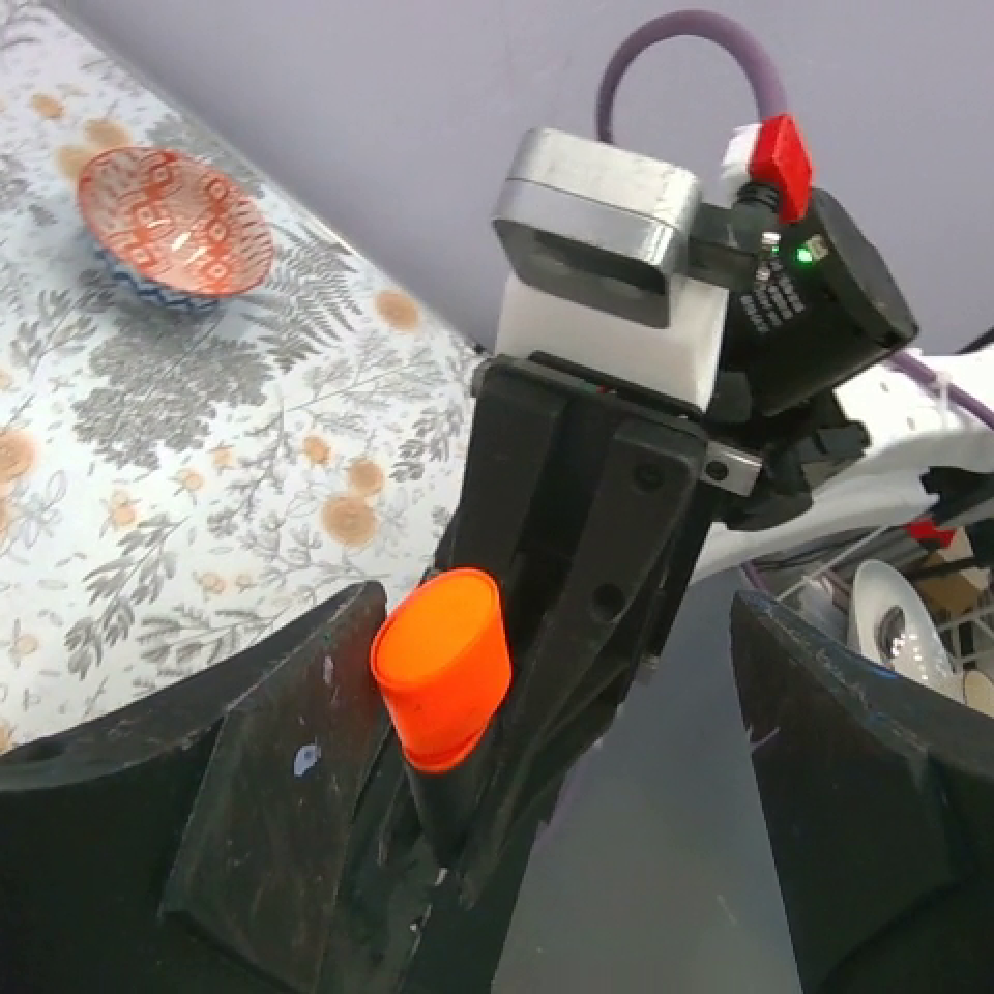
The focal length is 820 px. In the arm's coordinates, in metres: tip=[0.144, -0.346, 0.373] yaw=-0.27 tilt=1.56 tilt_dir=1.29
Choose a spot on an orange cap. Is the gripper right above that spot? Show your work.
Orange cap: pixel (440, 657)
Going straight down, the gripper lands at: (505, 637)
Gap right in the image ≈ -0.019 m
Gap up in the image ≈ -0.014 m
Image right, in the arm's axes = (cos(yaw), sin(yaw)) = (cos(-0.27), sin(-0.27)) = (0.964, -0.267)
Image up, in the arm's axes = (-sin(yaw), cos(yaw)) = (0.267, 0.964)
Move = gap right × image right + gap up × image up = -0.019 × (0.964, -0.267) + (-0.014) × (0.267, 0.964) = (-0.022, -0.008) m
New position = tip + move = (0.144, -0.346) + (-0.022, -0.008) = (0.122, -0.354) m
Distance to move = √((-0.022)² + (-0.008)²) = 0.023 m
Lined up (within 0.02 m)? 0.023 ≥ 0.02, so no
